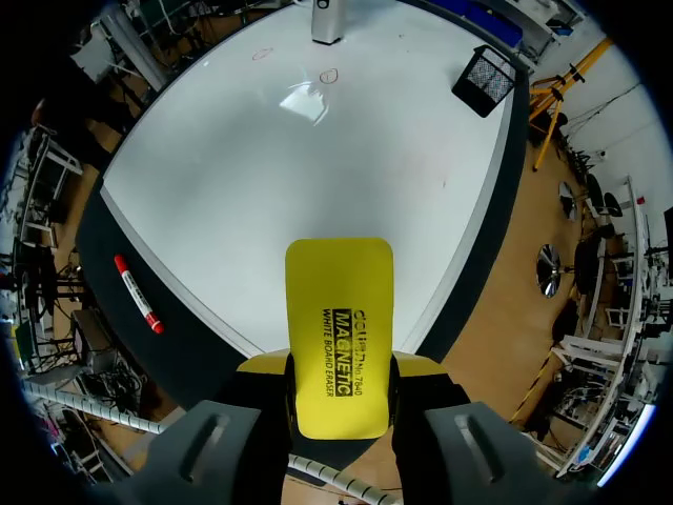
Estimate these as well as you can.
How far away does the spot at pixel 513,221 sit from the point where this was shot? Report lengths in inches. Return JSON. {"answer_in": 42.5}
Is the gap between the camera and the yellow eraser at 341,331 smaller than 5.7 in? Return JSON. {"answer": true}
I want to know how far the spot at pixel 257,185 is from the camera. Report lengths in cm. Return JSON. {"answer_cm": 22.2}
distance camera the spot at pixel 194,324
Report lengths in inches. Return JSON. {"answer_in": 8.1}
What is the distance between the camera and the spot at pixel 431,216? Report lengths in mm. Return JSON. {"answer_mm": 228}
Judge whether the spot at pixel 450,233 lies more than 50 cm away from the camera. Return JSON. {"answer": false}
